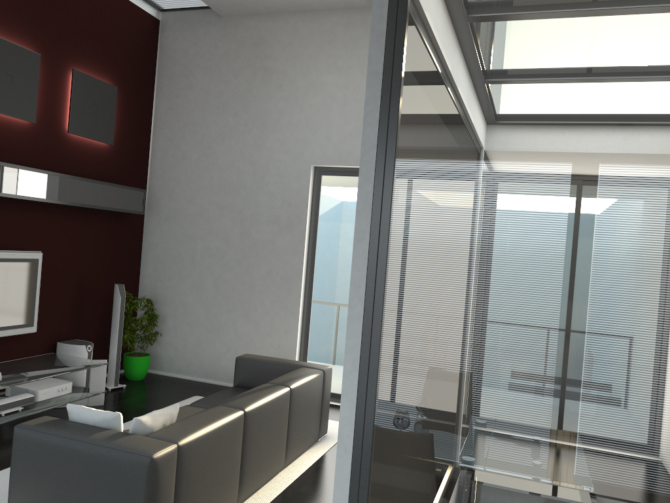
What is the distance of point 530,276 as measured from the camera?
1.62 meters

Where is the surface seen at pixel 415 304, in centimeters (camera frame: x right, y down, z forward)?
(24, 16, 172)

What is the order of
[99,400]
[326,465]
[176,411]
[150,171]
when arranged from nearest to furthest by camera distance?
[176,411], [326,465], [99,400], [150,171]

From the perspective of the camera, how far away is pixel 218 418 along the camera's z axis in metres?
3.55

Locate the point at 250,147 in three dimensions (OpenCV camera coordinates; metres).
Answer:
(-1.01, -1.25, 6.99)

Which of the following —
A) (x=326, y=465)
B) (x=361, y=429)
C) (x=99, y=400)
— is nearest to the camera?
(x=361, y=429)

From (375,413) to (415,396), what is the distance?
136mm

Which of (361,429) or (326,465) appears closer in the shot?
(361,429)

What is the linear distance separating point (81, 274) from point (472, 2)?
589 cm

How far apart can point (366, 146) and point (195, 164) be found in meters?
5.81

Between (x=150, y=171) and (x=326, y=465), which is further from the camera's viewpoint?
(x=150, y=171)

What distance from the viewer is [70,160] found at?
20.4ft

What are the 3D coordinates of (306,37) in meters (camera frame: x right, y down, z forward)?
(-0.33, -2.50, 6.79)

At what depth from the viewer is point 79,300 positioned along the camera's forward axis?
6505 mm

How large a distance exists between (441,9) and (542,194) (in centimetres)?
62

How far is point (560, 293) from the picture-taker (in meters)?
1.59

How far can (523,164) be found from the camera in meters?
1.63

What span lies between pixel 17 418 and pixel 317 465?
2543 millimetres

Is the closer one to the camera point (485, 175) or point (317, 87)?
point (485, 175)

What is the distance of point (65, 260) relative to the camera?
6.27m

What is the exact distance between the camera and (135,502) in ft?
9.42

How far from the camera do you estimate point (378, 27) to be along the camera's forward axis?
1770mm

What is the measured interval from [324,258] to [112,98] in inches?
120
